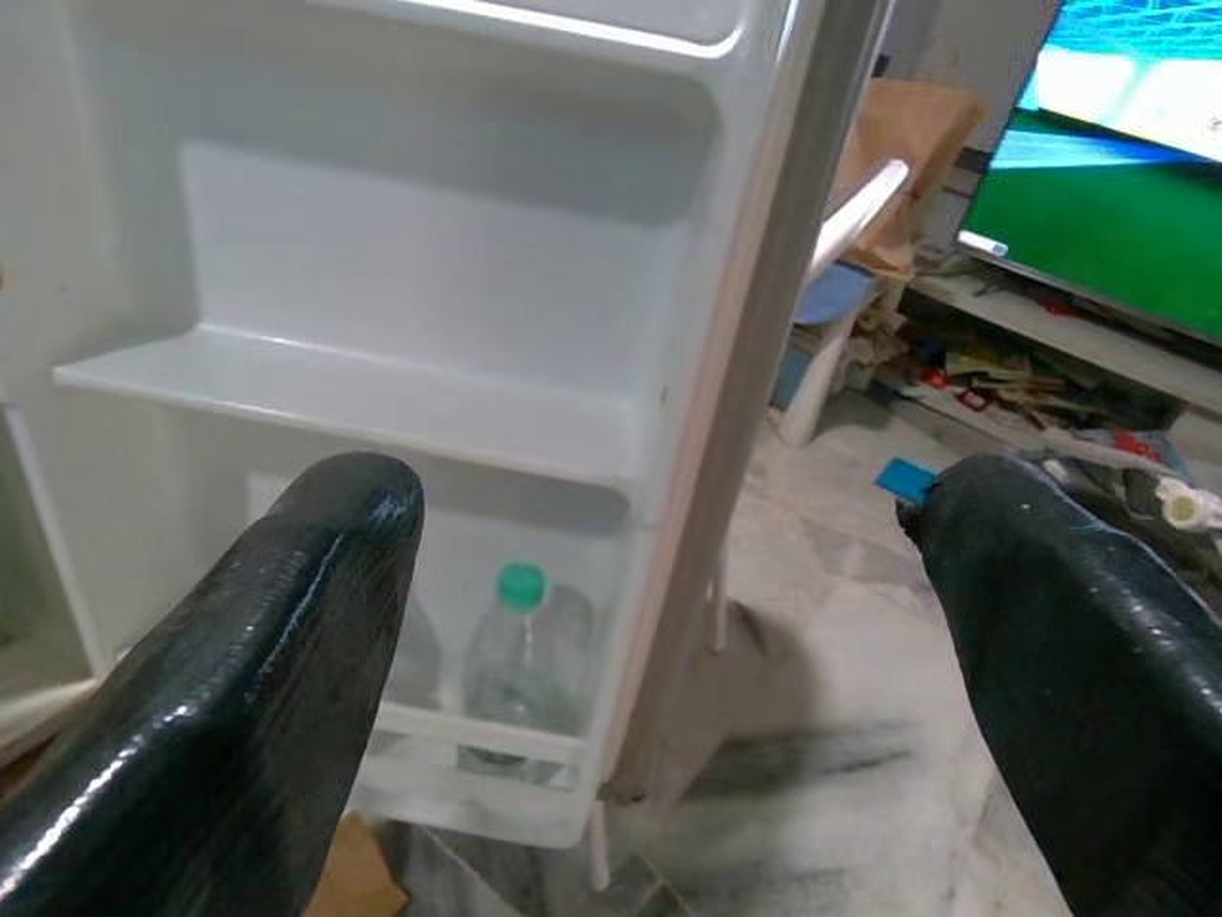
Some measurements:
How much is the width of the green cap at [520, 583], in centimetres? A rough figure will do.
3 centimetres or so.
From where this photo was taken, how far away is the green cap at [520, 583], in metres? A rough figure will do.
Somewhere near 0.47 metres.
